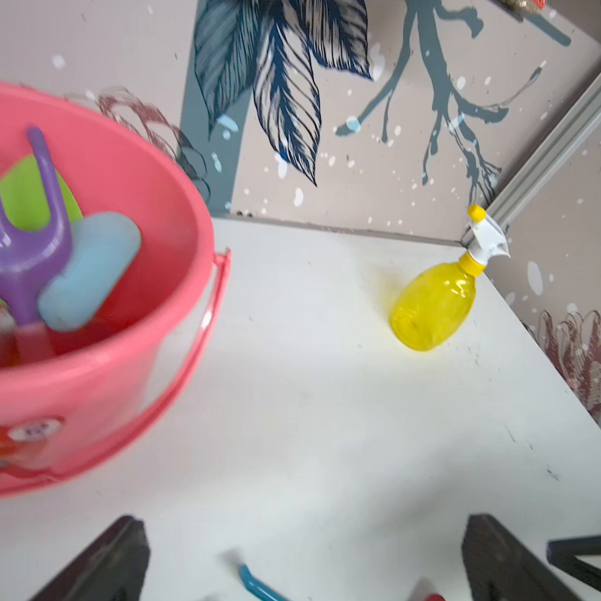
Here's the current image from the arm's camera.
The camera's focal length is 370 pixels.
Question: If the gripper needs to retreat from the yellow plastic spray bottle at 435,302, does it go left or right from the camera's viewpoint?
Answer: left

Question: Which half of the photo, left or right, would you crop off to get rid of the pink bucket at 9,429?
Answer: left

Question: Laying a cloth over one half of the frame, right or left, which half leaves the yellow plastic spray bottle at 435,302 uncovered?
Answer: left

